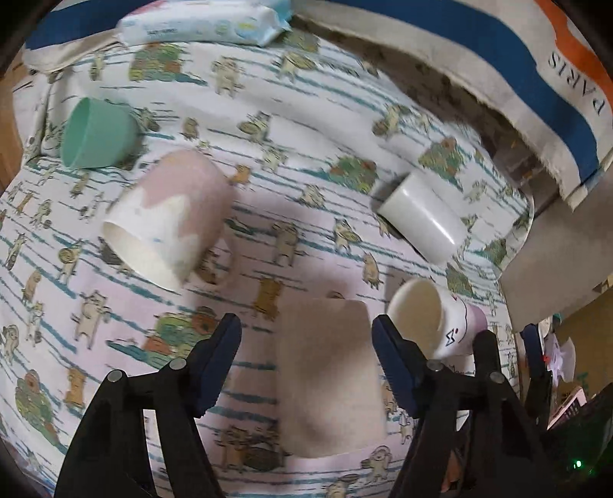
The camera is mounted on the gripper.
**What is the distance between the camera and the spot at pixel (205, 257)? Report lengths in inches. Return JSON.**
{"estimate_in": 8.2}

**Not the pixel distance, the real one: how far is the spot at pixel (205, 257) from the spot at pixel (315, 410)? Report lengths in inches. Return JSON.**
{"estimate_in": 6.4}

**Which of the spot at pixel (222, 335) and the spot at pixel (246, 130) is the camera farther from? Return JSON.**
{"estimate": "spot at pixel (246, 130)"}

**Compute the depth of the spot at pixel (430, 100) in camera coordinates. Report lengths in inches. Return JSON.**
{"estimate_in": 10.8}

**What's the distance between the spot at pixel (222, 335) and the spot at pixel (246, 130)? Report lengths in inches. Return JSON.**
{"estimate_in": 10.3}

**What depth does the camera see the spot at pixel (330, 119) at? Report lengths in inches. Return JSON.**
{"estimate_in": 9.7}

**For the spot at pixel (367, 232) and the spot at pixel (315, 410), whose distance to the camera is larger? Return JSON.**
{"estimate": "spot at pixel (367, 232)"}

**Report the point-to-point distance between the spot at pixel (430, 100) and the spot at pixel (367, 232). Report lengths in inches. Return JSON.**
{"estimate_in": 9.8}

